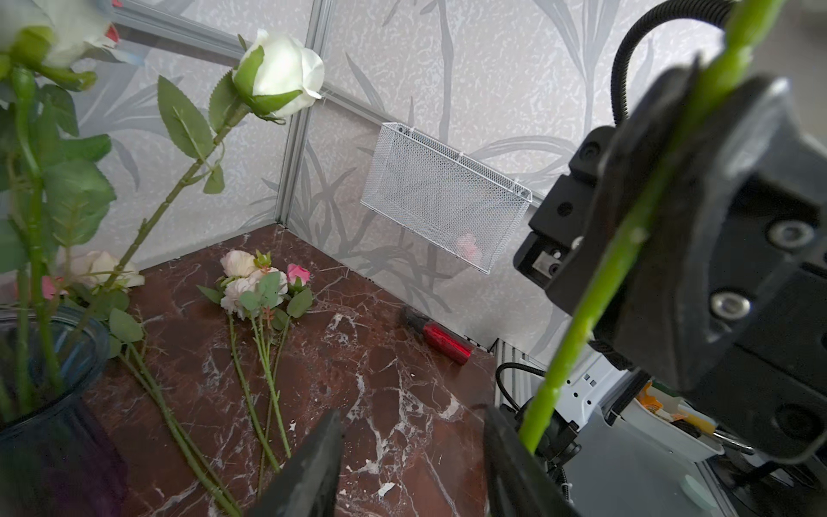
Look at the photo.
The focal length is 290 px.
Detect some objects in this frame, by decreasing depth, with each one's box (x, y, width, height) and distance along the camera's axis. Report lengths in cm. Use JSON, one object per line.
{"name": "white mesh basket", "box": [361, 123, 171, 151], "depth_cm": 69.2}
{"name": "pink flower", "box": [287, 264, 23, 21], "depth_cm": 63.4}
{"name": "white rose", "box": [220, 250, 37, 27], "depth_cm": 58.2}
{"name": "white rose", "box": [220, 277, 40, 43], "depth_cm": 51.5}
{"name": "white rose", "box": [71, 251, 74, 39], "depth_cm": 44.3}
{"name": "white rose", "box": [233, 29, 91, 89], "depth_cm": 21.2}

